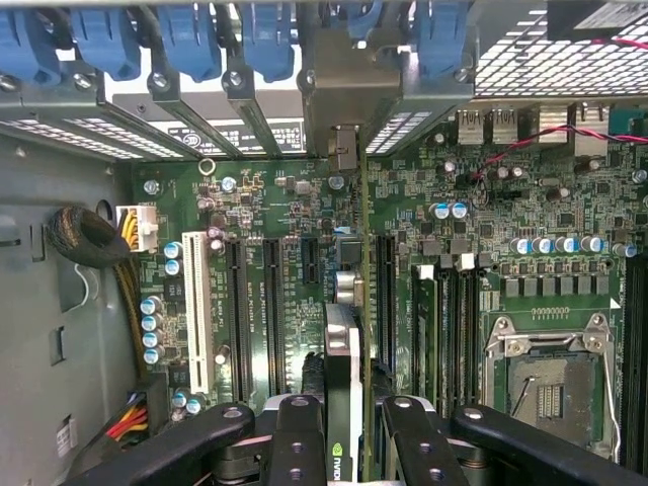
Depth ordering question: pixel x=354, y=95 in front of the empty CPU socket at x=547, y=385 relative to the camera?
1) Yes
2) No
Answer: 1
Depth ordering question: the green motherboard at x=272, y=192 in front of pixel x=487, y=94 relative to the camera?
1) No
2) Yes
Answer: 1
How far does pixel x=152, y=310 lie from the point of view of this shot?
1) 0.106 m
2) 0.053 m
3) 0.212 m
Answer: 3
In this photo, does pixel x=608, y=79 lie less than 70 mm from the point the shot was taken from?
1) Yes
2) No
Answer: 2
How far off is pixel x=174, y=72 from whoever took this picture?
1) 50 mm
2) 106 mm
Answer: 2
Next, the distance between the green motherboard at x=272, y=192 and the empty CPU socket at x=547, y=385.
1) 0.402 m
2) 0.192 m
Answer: 2
